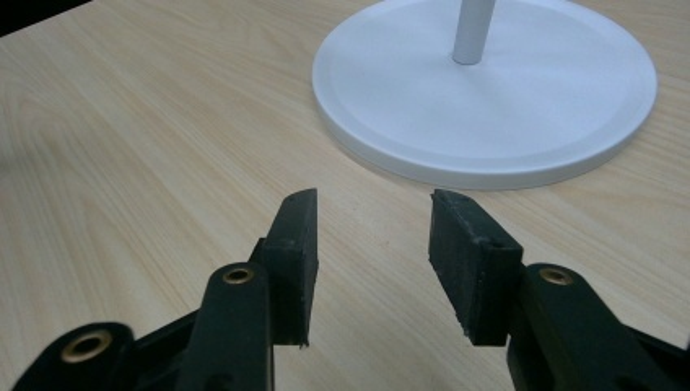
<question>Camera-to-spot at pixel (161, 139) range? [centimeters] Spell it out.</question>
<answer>twenty-three centimetres</answer>
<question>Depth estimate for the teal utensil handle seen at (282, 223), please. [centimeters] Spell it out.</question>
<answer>not in the image</answer>
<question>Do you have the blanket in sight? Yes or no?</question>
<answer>no</answer>
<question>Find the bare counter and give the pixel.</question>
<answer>(122, 147)</answer>
